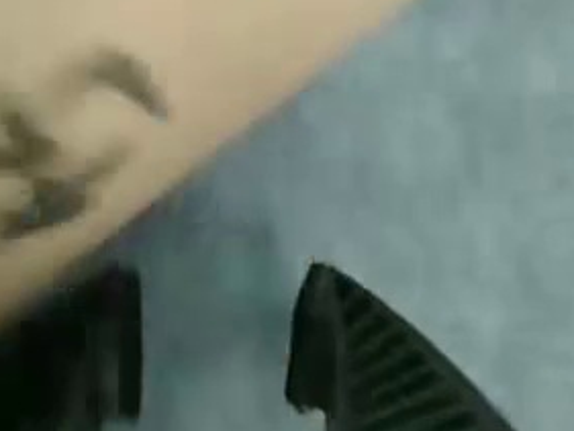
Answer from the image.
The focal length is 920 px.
In this image, the depth of the spot at pixel (x=493, y=156) is roughly 0.153 metres.
From where the picture was taken, the spot at pixel (x=485, y=342) is about 0.149 metres away.
The range from the camera to the spot at pixel (x=264, y=227) is 0.144 metres.
The distance between the lens and the spot at pixel (x=282, y=297) is 0.143 metres.
